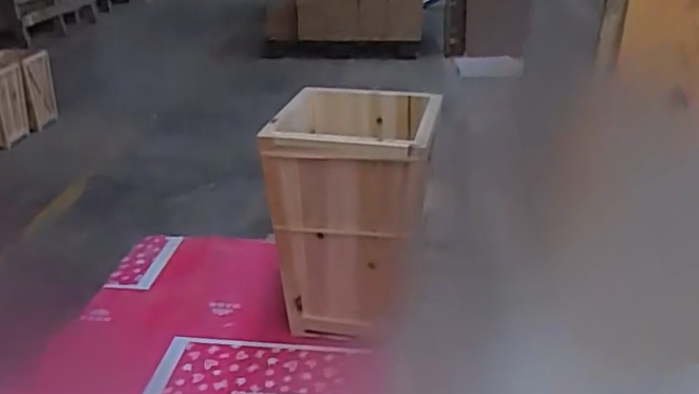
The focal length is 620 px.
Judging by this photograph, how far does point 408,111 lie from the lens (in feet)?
3.45

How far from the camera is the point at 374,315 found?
1016 millimetres

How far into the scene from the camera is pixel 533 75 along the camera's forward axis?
1006 mm

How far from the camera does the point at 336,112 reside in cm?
105.7

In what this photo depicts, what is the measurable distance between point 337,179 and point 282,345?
33.6cm

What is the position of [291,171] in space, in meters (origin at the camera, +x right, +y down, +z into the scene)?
(-0.084, -0.037, 0.904)

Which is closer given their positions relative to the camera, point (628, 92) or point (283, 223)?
point (628, 92)

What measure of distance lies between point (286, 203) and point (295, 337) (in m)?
0.26

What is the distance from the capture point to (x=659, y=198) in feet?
1.93

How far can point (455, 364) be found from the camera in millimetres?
912

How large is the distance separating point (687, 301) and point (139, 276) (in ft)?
3.22

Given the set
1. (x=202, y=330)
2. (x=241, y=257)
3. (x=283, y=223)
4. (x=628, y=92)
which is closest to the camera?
(x=628, y=92)

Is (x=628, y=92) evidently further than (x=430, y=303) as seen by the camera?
No

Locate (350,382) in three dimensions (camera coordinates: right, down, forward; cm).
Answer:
(0.1, 29.2, 96.6)

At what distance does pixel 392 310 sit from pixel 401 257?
0.329ft

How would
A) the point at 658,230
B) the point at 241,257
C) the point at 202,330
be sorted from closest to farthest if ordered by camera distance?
the point at 658,230, the point at 202,330, the point at 241,257

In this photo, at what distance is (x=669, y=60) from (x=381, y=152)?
0.42m

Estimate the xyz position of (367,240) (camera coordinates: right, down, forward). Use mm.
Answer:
(28, 67, 949)

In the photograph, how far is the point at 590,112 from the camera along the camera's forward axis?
1.852ft

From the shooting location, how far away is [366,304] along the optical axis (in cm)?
101.3

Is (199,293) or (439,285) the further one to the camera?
(199,293)

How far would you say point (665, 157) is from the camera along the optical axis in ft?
1.85

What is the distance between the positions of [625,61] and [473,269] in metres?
0.49
